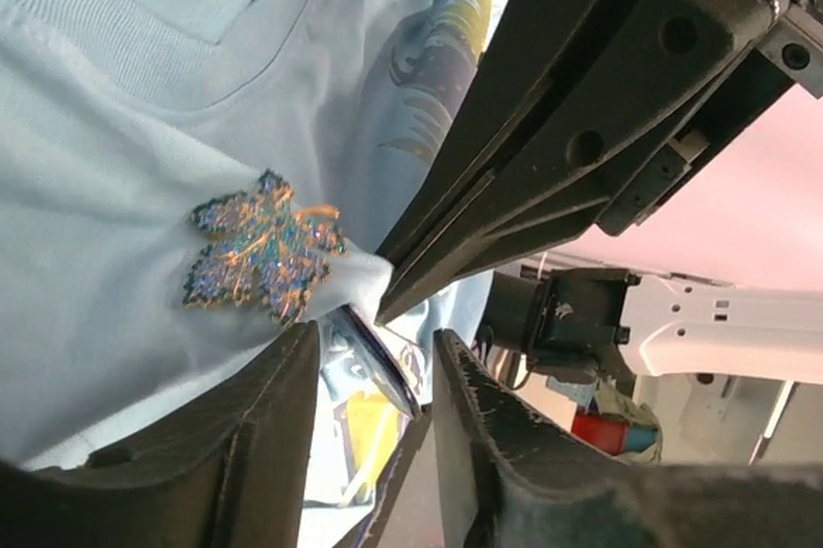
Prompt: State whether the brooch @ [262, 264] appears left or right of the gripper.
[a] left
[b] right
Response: [a]

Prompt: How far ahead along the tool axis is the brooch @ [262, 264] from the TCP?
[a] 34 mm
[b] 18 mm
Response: [b]

